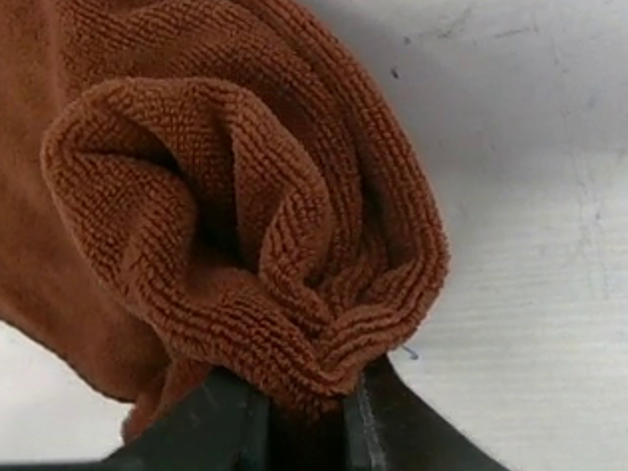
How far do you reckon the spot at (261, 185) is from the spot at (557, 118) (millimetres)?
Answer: I get 72 millimeters.
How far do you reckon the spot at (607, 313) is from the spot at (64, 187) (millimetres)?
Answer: I get 130 millimeters.
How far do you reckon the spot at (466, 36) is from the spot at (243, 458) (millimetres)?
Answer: I get 112 millimeters.
